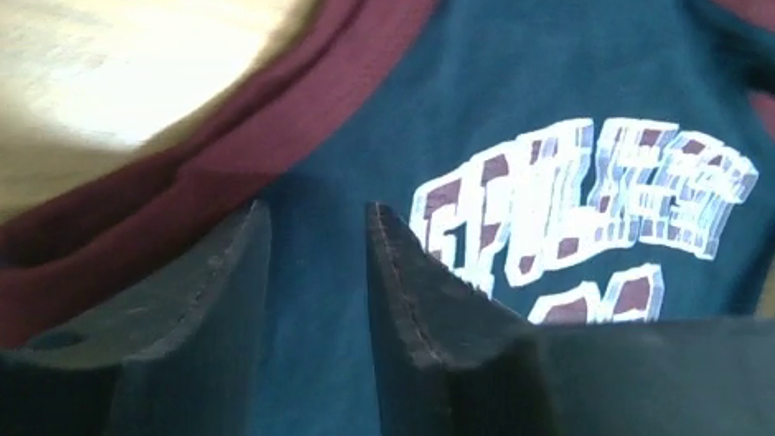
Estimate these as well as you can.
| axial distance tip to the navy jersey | 9.3 cm |
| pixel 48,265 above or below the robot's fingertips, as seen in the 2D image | below |
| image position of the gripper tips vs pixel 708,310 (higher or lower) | higher |
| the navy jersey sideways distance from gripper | 9.1 cm to the right |
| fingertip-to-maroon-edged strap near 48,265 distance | 5.7 cm |
